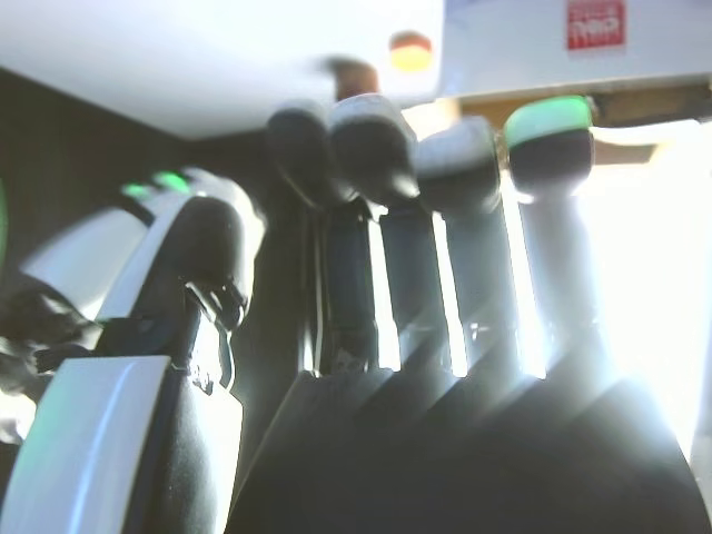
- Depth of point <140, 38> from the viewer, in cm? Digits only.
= 32.2
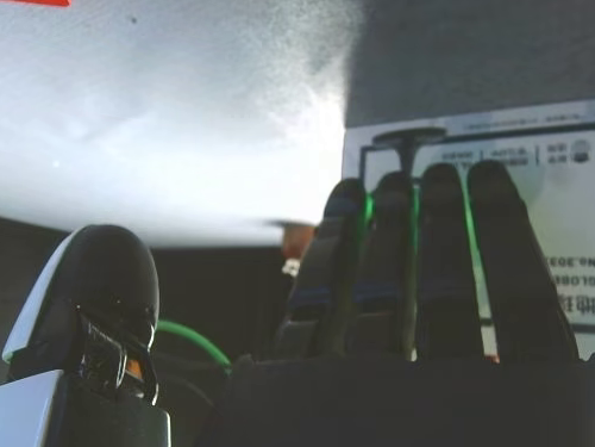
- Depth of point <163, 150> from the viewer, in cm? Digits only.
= 25.3
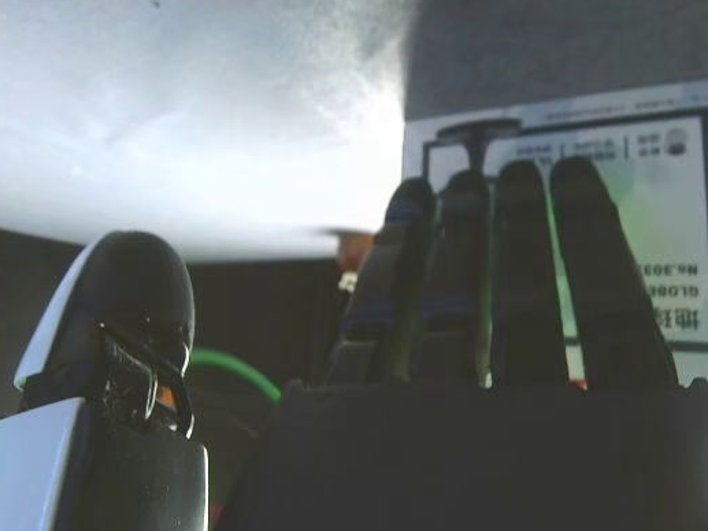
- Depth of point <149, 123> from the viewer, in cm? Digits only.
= 21.9
